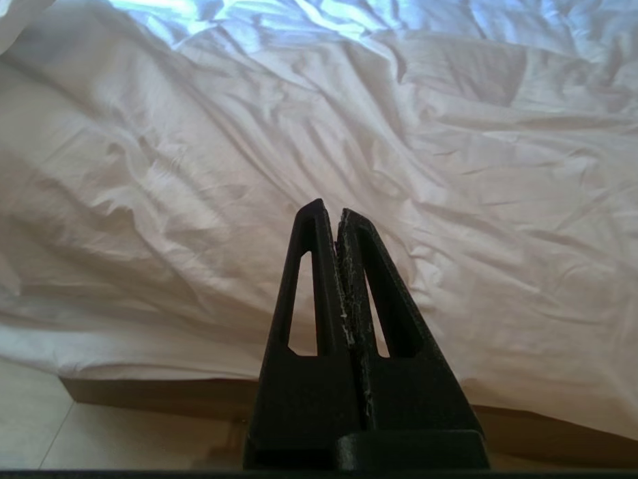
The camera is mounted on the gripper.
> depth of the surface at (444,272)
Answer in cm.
Approx. 38.9 cm.
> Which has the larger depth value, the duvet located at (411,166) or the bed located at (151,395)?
The bed.
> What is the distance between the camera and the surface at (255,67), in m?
Approx. 0.530 m.
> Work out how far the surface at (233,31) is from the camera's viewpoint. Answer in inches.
Approx. 25.1 in.
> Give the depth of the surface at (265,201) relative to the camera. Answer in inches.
Approx. 15.0 in.
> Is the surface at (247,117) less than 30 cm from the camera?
No.
